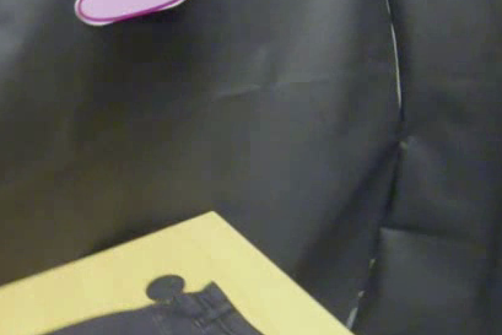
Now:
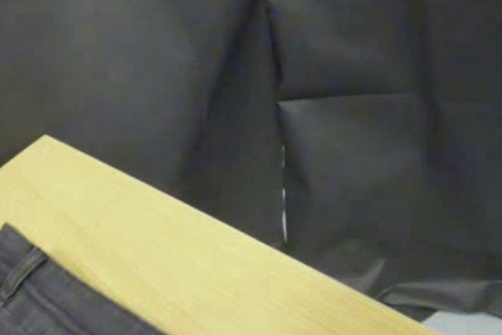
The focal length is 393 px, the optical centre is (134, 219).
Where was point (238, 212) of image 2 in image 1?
[318, 301]
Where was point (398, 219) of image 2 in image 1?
out of view
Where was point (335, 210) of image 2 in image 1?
[401, 319]
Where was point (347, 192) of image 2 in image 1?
[417, 306]
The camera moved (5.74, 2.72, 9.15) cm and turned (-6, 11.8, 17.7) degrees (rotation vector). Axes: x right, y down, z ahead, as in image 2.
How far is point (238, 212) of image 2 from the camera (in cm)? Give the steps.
Match in image 1: (318, 301)
Lens distortion: too large to triangulate
Estimated depth ~ 76.7 cm
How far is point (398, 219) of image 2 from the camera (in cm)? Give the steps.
Match in image 1: out of view, so can't triangulate
Estimated depth ~ 71.7 cm
